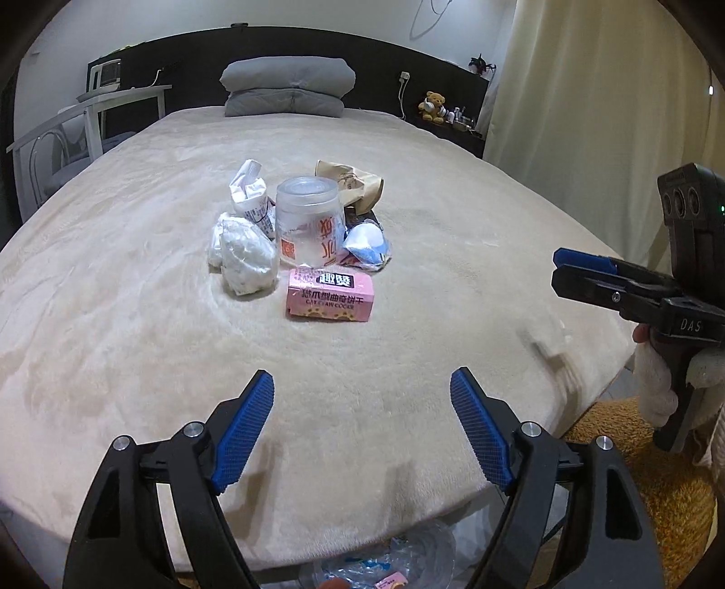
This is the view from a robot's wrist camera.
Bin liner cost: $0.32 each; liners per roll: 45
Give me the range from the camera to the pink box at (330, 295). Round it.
20 cm
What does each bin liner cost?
Each bin liner costs $0.32.
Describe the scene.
A bed with a cream cover and a dark headboard fills most of the view, with a clear jar, crumpled wrappers and a pink package gathered on it. Folded grey bedding lies at the far end, with a white table to the left and a pale curtain to the right. Black grippers with blue pads are in the foreground and at the right, and a clear container with some wrappers sits below the bed's edge.
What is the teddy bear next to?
Small bottles
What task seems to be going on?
Clearing trash off a bed
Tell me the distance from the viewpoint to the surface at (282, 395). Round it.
17 cm
